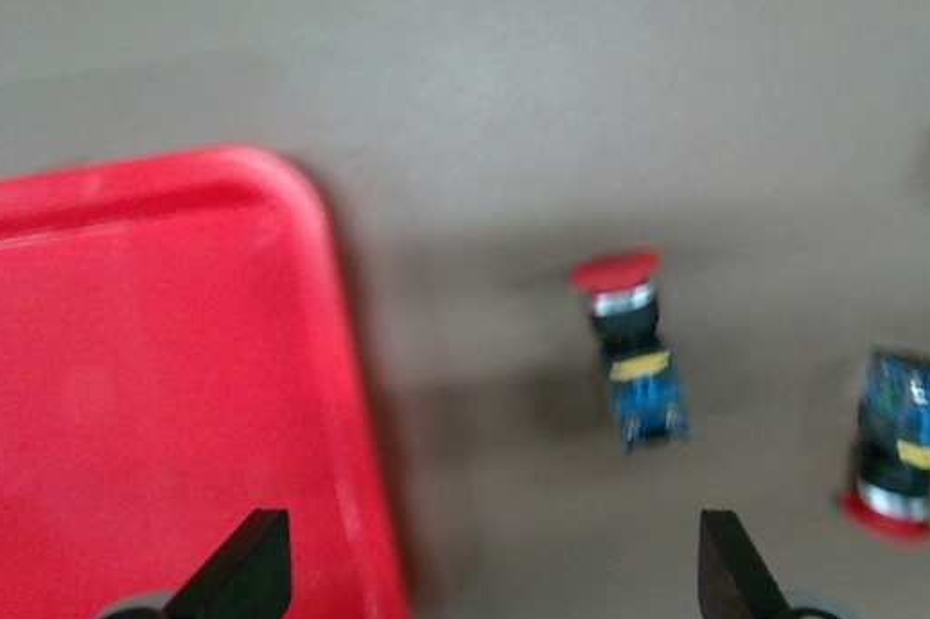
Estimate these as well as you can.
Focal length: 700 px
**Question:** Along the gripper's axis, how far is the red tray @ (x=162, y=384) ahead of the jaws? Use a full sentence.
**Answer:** The remaining forward travel before the fingers are even with the red tray @ (x=162, y=384) is 14.4 centimeters.

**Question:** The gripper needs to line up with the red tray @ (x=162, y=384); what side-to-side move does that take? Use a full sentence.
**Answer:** The sideways correction needed to align the end effector with the red tray @ (x=162, y=384) is 15.9 centimeters left.

